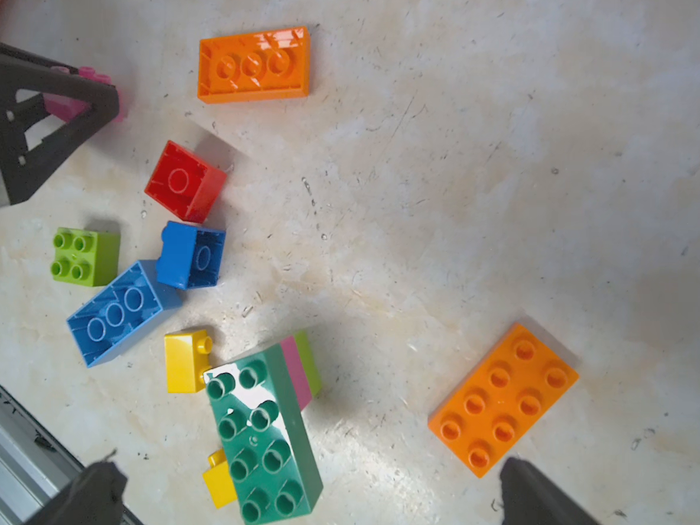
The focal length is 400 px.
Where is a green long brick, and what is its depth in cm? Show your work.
Position in the image: (274, 469)
Edges: (224, 448), (303, 426)
Apparent size = sqrt((303 - 224)^2 + (448 - 426)^2) = 82 px
Real size: about 3.5 cm
Distance = focal length * real size / apparent size = 400 * 3.5 / 82 = 17.1 cm
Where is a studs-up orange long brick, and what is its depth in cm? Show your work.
Position in the image: (522, 378)
Edges: (451, 450), (549, 349)
Apparent size = sqrt((549 - 451)^2 + (450 - 349)^2) = 141 px
Real size: about 6.2 cm
Distance = focal length * real size / apparent size = 400 * 6.2 / 141 = 17.6 cm
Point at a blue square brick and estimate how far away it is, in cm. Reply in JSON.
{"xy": [191, 245], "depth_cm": 20.6}
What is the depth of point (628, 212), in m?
0.175
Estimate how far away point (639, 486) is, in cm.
17.3
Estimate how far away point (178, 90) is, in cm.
24.6
